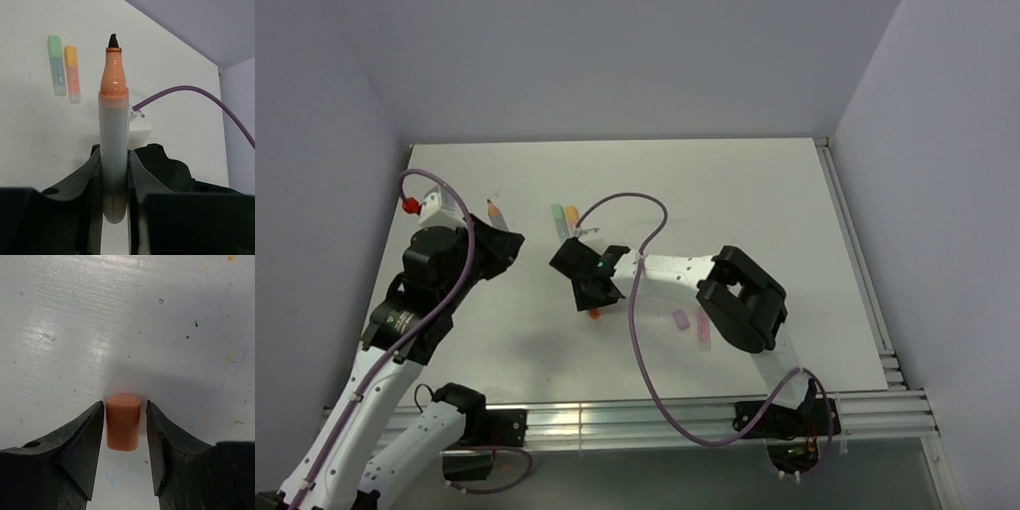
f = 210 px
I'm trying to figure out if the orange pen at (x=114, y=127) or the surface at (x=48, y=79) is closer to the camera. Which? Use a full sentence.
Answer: Of the orange pen at (x=114, y=127) and the surface at (x=48, y=79), the lower depth value goes to the orange pen at (x=114, y=127).
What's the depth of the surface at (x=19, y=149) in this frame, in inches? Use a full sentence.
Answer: Along the camera's viewing axis, the surface at (x=19, y=149) is 13.7 in out.
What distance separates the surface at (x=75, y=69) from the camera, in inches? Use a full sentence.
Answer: The estimated depth of the surface at (x=75, y=69) from the camera is 16.8 in.
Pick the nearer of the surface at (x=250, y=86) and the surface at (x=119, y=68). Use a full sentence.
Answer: When the surface at (x=250, y=86) and the surface at (x=119, y=68) are compared by distance to the camera, the closer is the surface at (x=119, y=68).
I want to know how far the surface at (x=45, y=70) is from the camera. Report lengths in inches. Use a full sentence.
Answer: The surface at (x=45, y=70) sits 15.8 in from the camera.
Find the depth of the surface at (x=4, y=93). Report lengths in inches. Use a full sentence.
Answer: The depth at the surface at (x=4, y=93) is 13.7 in.
